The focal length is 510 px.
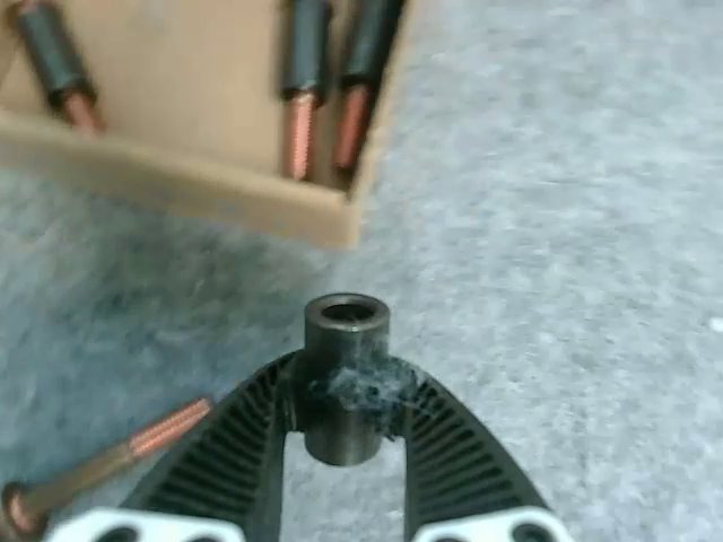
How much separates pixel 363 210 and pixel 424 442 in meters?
0.106

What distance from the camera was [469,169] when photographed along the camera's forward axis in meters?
0.190

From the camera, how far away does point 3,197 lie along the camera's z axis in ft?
0.627

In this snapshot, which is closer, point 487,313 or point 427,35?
point 487,313

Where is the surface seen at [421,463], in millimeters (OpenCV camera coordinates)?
(9, 35, 93)

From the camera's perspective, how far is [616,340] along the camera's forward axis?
17.7 cm

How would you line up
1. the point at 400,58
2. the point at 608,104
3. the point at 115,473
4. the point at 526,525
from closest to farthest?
1. the point at 526,525
2. the point at 400,58
3. the point at 115,473
4. the point at 608,104

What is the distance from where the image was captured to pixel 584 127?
0.629 feet

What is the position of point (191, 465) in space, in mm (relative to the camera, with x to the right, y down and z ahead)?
(-30, 32, 85)

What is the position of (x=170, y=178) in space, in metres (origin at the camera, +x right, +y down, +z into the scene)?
(-0.058, -0.026, 0.145)

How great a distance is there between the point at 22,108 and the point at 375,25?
0.455ft

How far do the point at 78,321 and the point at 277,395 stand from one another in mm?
114

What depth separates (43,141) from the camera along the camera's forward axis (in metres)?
0.143

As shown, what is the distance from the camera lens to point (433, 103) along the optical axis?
0.195 metres

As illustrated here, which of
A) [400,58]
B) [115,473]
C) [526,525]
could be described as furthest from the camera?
[115,473]

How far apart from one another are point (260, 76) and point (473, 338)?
12.7cm

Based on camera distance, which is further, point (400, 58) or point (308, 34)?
point (308, 34)

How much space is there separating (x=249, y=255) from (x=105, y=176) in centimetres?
5.2

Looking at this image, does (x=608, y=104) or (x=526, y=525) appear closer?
(x=526, y=525)

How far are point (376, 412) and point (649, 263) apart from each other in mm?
127

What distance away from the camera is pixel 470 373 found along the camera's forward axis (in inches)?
6.92

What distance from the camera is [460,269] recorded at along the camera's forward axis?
18.3 cm

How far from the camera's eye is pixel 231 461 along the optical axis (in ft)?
0.290
